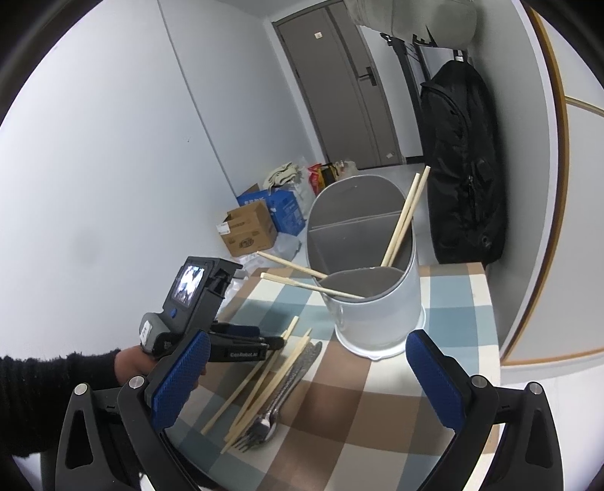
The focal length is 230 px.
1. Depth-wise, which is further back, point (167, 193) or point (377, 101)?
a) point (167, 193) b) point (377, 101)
b
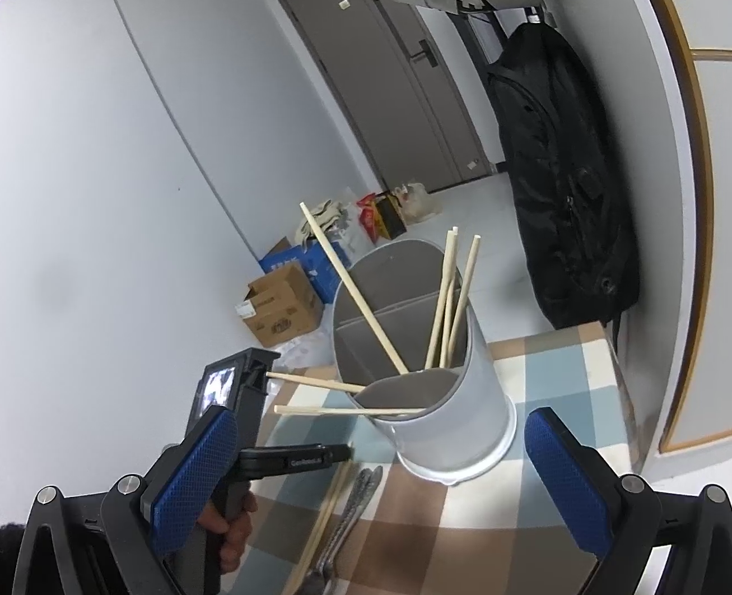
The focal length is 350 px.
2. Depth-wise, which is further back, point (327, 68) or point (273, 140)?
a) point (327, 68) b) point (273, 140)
a
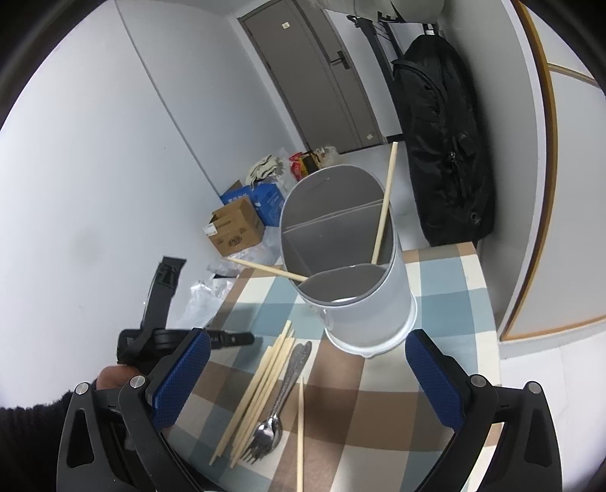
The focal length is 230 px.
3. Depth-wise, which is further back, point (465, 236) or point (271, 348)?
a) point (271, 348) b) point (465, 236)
b
